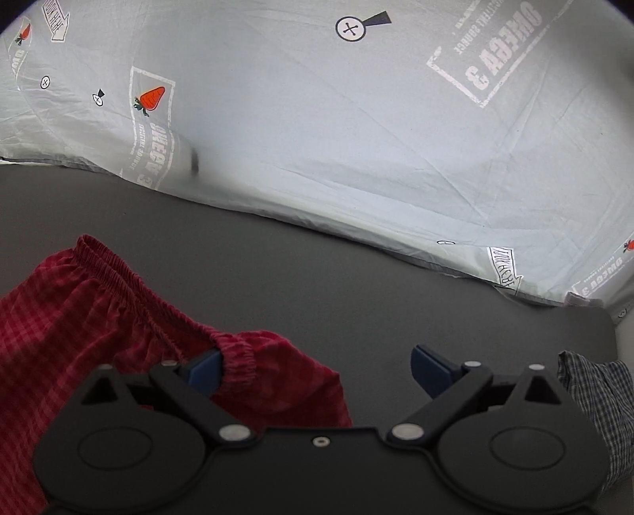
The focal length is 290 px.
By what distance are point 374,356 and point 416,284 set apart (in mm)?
144

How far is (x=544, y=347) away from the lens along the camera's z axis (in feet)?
1.250

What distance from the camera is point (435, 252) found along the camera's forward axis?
416mm

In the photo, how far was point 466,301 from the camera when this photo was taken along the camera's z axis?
406 millimetres

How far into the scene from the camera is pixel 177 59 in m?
0.248

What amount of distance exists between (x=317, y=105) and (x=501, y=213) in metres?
0.267

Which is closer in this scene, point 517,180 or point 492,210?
point 517,180

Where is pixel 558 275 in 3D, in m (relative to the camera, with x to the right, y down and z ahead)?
(0.413, 0.004, 0.397)

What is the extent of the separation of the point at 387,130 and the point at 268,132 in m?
0.135

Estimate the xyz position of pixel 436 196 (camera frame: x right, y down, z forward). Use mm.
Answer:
(139, -95, 337)

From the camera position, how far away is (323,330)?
0.312 meters

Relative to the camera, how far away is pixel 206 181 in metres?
0.396

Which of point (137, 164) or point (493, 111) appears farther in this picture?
point (137, 164)

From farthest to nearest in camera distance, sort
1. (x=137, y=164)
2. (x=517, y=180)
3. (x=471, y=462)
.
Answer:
(x=137, y=164), (x=517, y=180), (x=471, y=462)

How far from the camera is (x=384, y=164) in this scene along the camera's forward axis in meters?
0.317

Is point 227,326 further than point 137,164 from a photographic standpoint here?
No

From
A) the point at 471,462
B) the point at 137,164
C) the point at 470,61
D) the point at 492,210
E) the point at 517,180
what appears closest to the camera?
the point at 471,462

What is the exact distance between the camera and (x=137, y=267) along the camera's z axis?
29.7 cm

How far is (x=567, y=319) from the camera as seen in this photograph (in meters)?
0.422

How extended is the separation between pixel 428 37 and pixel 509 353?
1.339 ft

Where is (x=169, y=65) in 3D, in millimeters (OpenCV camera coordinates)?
(-187, -252, 253)

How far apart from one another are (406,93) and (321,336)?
10.43 inches

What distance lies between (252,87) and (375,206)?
21.3 cm
